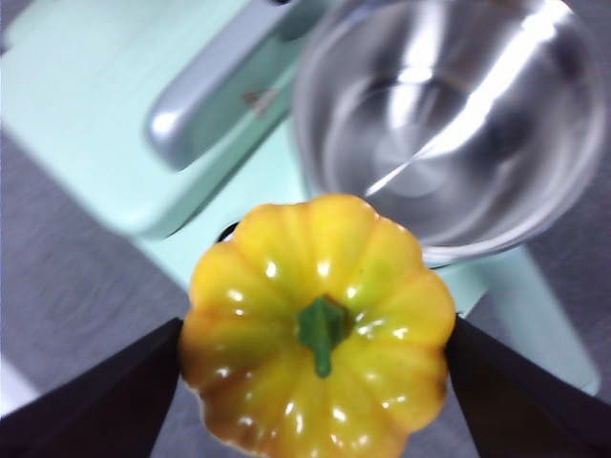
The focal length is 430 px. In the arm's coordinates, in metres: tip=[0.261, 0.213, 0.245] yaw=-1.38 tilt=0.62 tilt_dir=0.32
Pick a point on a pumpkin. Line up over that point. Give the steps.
Pumpkin: at (319, 323)
Where the gripper would land: (316, 330)
Gap right in the image ≈ 0.003 m
Gap up in the image ≈ 0.001 m
Image right, in the arm's axes = (cos(yaw), sin(yaw)) = (cos(-1.38), sin(-1.38)) = (0.190, -0.982)
Image up, in the arm's axes = (-sin(yaw), cos(yaw)) = (0.982, 0.190)
Move = gap right × image right + gap up × image up = 0.003 × (0.190, -0.982) + 0.001 × (0.982, 0.190) = (0.002, -0.003) m
Goal = tip + move = (0.261, 0.213) + (0.002, -0.003) = (0.263, 0.210) m
Length of the move = √(0.002² + (-0.003)²) = 0.004 m
Lined up to begin with (within 0.02 m)? 0.004 < 0.02, so yes
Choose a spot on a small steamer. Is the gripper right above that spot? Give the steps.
Small steamer: at (450, 114)
Where the gripper would land: (316, 330)
Gap right in the image ≈ 0.077 m
Gap up in the image ≈ 0.140 m
Image right, in the arm's axes = (cos(yaw), sin(yaw)) = (cos(-1.38), sin(-1.38)) = (0.190, -0.982)
Image up, in the arm's axes = (-sin(yaw), cos(yaw)) = (0.982, 0.190)
Move = gap right × image right + gap up × image up = 0.077 × (0.190, -0.982) + 0.140 × (0.982, 0.190) = (0.152, -0.049) m
Goal = tip + move = (0.261, 0.213) + (0.152, -0.049) = (0.413, 0.164) m
Length of the move = √(0.152² + (-0.049)²) = 0.160 m
Lined up (within 0.02 m)? 0.160 ≥ 0.02, so no
